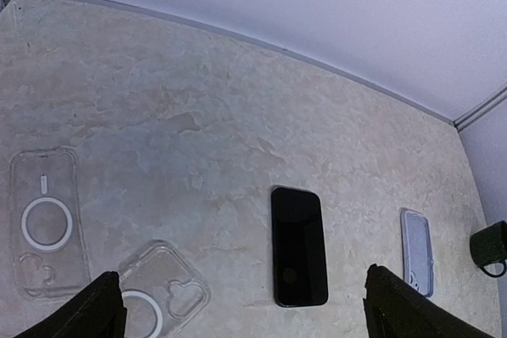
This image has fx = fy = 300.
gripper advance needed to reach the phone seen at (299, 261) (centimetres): 17.0
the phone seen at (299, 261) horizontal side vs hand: right
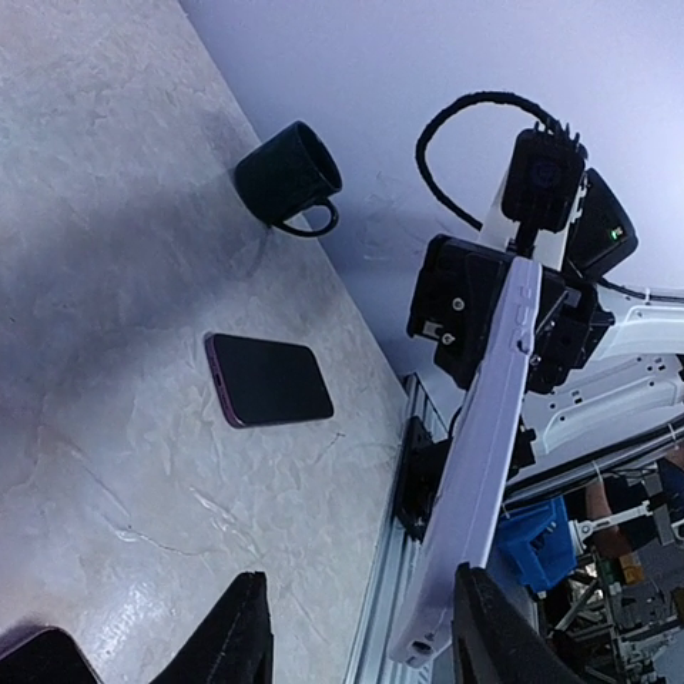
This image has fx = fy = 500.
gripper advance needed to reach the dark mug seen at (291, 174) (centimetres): 44.3
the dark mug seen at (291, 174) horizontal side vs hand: left
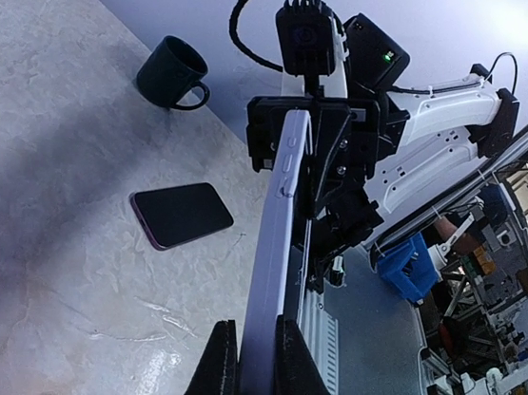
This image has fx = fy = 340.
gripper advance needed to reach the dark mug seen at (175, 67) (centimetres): 42.4
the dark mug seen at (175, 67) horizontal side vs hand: left
